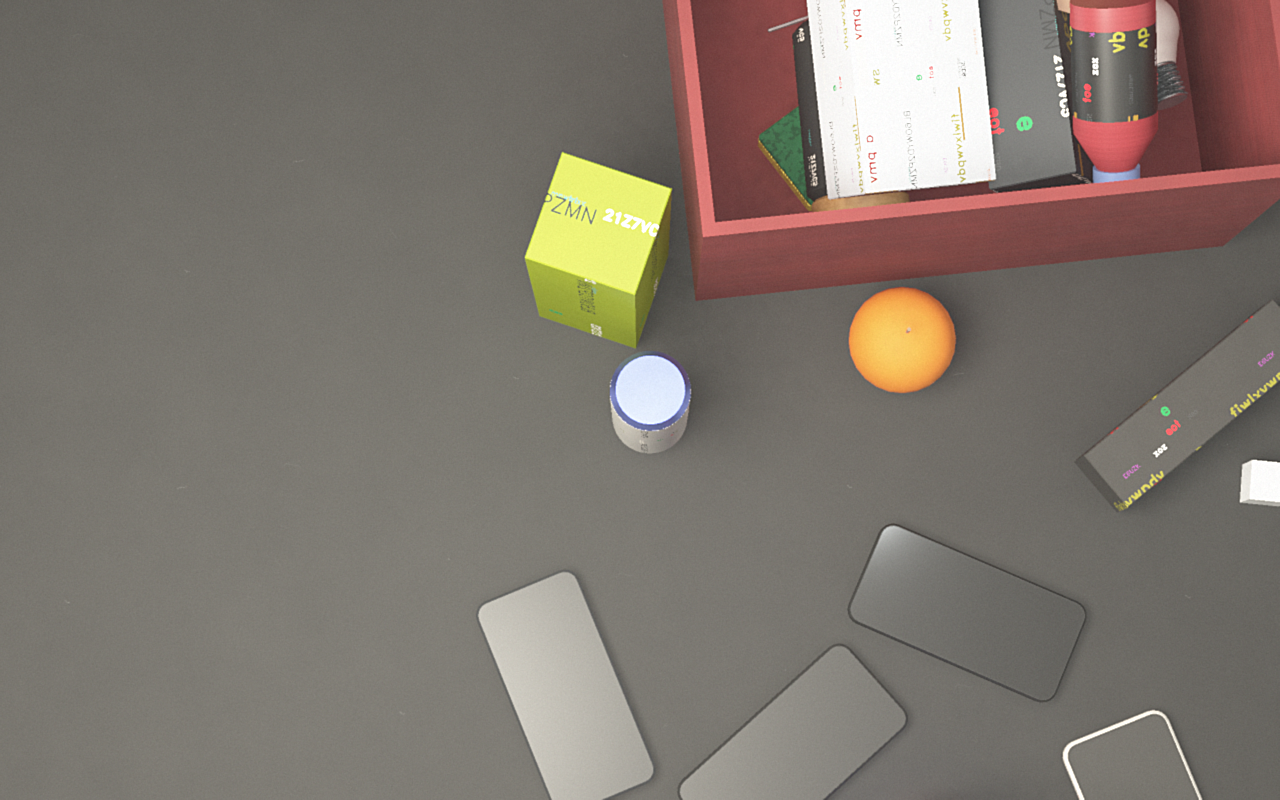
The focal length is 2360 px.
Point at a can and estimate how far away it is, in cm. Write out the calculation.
Pixel: (650, 401)
Edge pixels: (611, 402), (689, 402)
Size in the image = 689 − 611 = 78 px
True size ≈ 5.1 cm
Depth = focal length × true size ÷ size in the image = 2360 × 5.1 ÷ 78 = 154.3 cm
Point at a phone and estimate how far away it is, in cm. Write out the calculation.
Pixel: (565, 690)
Edge pixels: (514, 713), (616, 671)
Size in the image = √((616 − 514)² + (713 − 671)²) = 110 px
True size ≈ 7.6 cm
Depth = focal length × true size ÷ size in the image = 2360 × 7.6 ÷ 110 = 163.1 cm
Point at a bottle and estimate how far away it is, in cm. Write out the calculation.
Pixel: (1114, 83)
Edge pixels: (1072, 91), (1157, 90)
Size in the image = √((1157 − 1072)² + (91 − 90)²) = 85 px
True size ≈ 5.3 cm
Depth = focal length × true size ÷ size in the image = 2360 × 5.3 ÷ 85 = 147.2 cm
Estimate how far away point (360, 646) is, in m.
1.65
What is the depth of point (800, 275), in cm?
162.7
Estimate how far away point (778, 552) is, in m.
1.66
